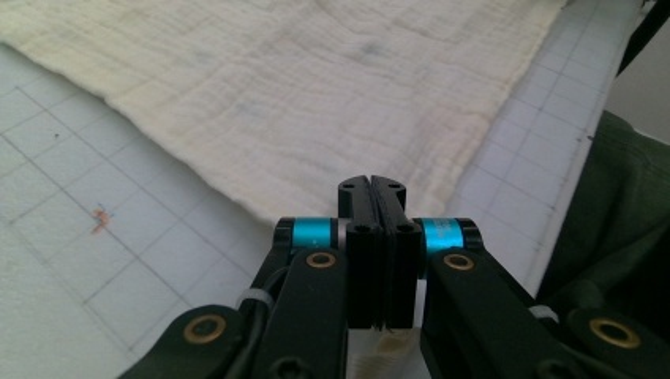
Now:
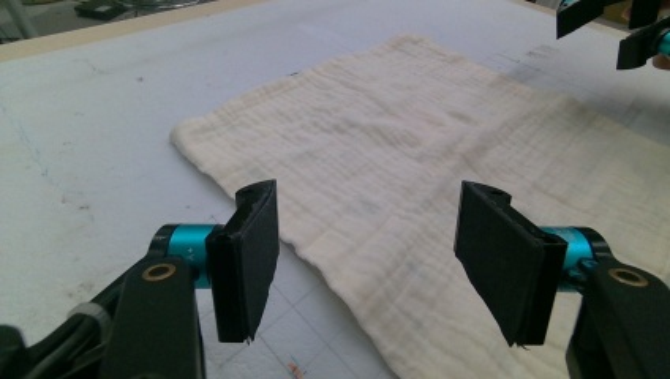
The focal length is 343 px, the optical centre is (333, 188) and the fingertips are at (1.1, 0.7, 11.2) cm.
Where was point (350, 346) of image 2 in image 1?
[167, 186]
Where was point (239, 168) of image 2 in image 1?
[45, 32]
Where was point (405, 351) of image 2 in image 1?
[228, 169]
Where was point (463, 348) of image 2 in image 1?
[289, 166]
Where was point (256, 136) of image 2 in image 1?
[76, 1]
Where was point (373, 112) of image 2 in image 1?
out of view
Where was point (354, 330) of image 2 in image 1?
[174, 169]
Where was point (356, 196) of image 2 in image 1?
[190, 49]
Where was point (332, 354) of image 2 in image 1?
[146, 195]
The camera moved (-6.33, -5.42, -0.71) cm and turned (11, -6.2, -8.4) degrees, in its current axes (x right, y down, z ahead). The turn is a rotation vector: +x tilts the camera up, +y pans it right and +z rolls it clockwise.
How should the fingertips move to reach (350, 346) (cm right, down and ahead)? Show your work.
Same point in image 1: (167, 186)
Lens distortion: small
With the camera's turn undone = (167, 186) rotated by (-11, 6.2, 8.4) degrees = (206, 230)
Disparity in x = 206 − 350 = -144 px
Pixels from centre = 206 − 333 = -127 px
Depth = (focal length × move right − pixels from centre × move ahead) ÷ disparity = (343 × (-6.33) − (-127) × (-0.71)) ÷ (-144) = (-2171.19 − 90.17) ÷ (-144) = -2261.36 ÷ (-144) = 15.7 cm
Right of the camera = (x − centre x) × depth ÷ focal length = (350 − 333) × 15.7 ÷ 343 = 0.8 cm
Down from the camera = (y − centre y) × depth ÷ focal length = (346 − 188) × 15.7 ÷ 343 = 7.2 cm
Offset = (right, down, depth) − fingertips = (0.8, 7.2, 15.7) − (1.1, 0.7, 11.2) = (-0.3, 6.5, 4.5) cm
Is that point where the fingertips would close? no
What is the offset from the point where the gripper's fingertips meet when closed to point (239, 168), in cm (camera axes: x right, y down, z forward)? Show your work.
Same point in image 1: (45, 32)
Lens distortion: small
With the camera's turn undone = (45, 32) rotated by (-11, 6.2, 8.4) degrees = (137, 82)
Disparity in x = 137 − 239 = -102 px
Pixels from centre = 137 − 333 = -196 px
Depth = (focal length × move right − pixels from centre × move ahead) ÷ disparity = (343 × (-6.33) − (-196) × (-0.71)) ÷ (-102) = (-2171.19 − 139.16) ÷ (-102) = -2310.35 ÷ (-102) = 22.7 cm
Right of the camera = (x − centre x) × depth ÷ focal length = (239 − 333) × 22.7 ÷ 343 = -6.2 cm
Down from the camera = (y − centre y) × depth ÷ focal length = (168 − 188) × 22.7 ÷ 343 = -1.3 cm
Offset = (right, down, depth) − fingertips = (-6.2, -1.3, 22.7) − (1.1, 0.7, 11.2) = (-7.3, -2.0, 11.5) cm
Is that point where the fingertips would close? no
